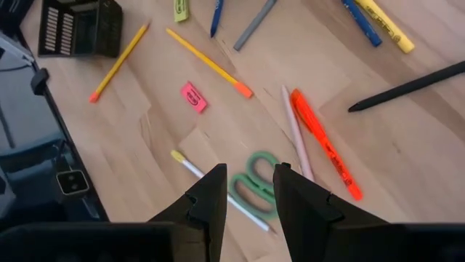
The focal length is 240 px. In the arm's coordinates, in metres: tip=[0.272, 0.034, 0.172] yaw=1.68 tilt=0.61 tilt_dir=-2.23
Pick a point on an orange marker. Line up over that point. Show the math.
Orange marker: at (302, 109)
Spot straight below the gripper: (311, 156)
Gap right in the picture ≈ -0.008 m
Gap up in the picture ≈ 0.053 m
Picture right, in the arm's axes = (cos(yaw), sin(yaw)) = (cos(1.68), sin(1.68)) = (-0.109, 0.994)
Picture up, in the arm's axes = (-sin(yaw), cos(yaw)) = (-0.994, -0.109)
Move = gap right · picture right + gap up · picture up = -0.008 · (-0.109, 0.994) + 0.053 · (-0.994, -0.109) = (-0.052, -0.014) m
New position = tip + move = (0.272, 0.034) + (-0.052, -0.014) = (0.220, 0.020) m
Distance to move = √((-0.052)² + (-0.014)²) = 0.054 m
Lined up before the move (within 0.02 m)? 0.054 ≥ 0.02, so no
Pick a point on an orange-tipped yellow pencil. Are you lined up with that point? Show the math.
Orange-tipped yellow pencil: at (244, 90)
Spot straight below the gripper: (311, 156)
Gap right in the picture ≈ -0.080 m
Gap up in the picture ≈ 0.082 m
Picture right, in the arm's axes = (cos(yaw), sin(yaw)) = (cos(1.68), sin(1.68)) = (-0.109, 0.994)
Picture up, in the arm's axes = (-sin(yaw), cos(yaw)) = (-0.994, -0.109)
Move = gap right · picture right + gap up · picture up = -0.080 · (-0.109, 0.994) + 0.082 · (-0.994, -0.109) = (-0.073, -0.088) m
New position = tip + move = (0.272, 0.034) + (-0.073, -0.088) = (0.199, -0.054) m
Distance to move = √((-0.073)² + (-0.088)²) = 0.114 m
Lined up (within 0.02 m)? 0.114 ≥ 0.02, so no
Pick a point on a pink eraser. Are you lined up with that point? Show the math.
Pink eraser: at (189, 92)
Spot straight below the gripper: (311, 156)
Gap right in the picture ≈ -0.163 m
Gap up in the picture ≈ 0.087 m
Picture right, in the arm's axes = (cos(yaw), sin(yaw)) = (cos(1.68), sin(1.68)) = (-0.109, 0.994)
Picture up, in the arm's axes = (-sin(yaw), cos(yaw)) = (-0.994, -0.109)
Move = gap right · picture right + gap up · picture up = -0.163 · (-0.109, 0.994) + 0.087 · (-0.994, -0.109) = (-0.069, -0.172) m
New position = tip + move = (0.272, 0.034) + (-0.069, -0.172) = (0.203, -0.138) m
Distance to move = √((-0.069)² + (-0.172)²) = 0.185 m
Lined up (within 0.02 m)? 0.185 ≥ 0.02, so no
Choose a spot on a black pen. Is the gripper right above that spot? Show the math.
Black pen: at (455, 69)
Spot straight below the gripper: (311, 156)
Gap right in the picture ≈ 0.129 m
Gap up in the picture ≈ 0.083 m
Picture right, in the arm's axes = (cos(yaw), sin(yaw)) = (cos(1.68), sin(1.68)) = (-0.109, 0.994)
Picture up, in the arm's axes = (-sin(yaw), cos(yaw)) = (-0.994, -0.109)
Move = gap right · picture right + gap up · picture up = 0.129 · (-0.109, 0.994) + 0.083 · (-0.994, -0.109) = (-0.097, 0.119) m
New position = tip + move = (0.272, 0.034) + (-0.097, 0.119) = (0.175, 0.153) m
Distance to move = √((-0.097)² + 0.119²) = 0.154 m
Lined up (within 0.02 m)? 0.154 ≥ 0.02, so no
